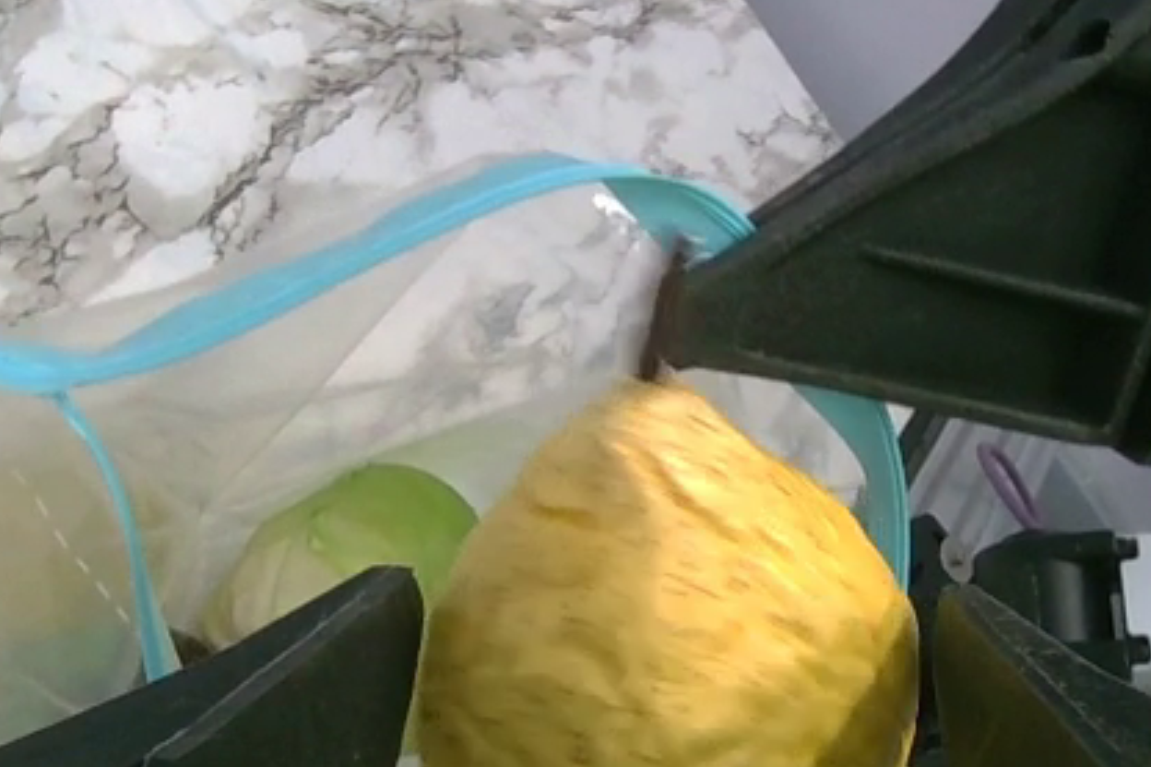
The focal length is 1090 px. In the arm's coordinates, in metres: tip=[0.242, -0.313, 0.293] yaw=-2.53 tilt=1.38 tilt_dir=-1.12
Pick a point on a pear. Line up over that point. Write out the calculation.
Pear: pixel (665, 685)
Going straight down, the gripper lands at: (666, 612)
Error right in the image ≈ -0.012 m
Error up in the image ≈ -0.015 m
Image right, in the arm's axes = (cos(yaw), sin(yaw)) = (cos(-2.53), sin(-2.53)) = (-0.819, -0.574)
Image up, in the arm's axes = (-sin(yaw), cos(yaw)) = (0.574, -0.819)
Move = error right * image right + error up * image up = -0.012 * (-0.819, -0.574) + (-0.015) * (0.574, -0.819) = (0.001, 0.019) m
New position = tip + move = (0.242, -0.313) + (0.001, 0.019) = (0.243, -0.294) m
Length of the move = sqrt(0.001^2 + 0.019^2) = 0.019 m
Lined up before moving (within 0.02 m)? 0.019 < 0.02, so yes
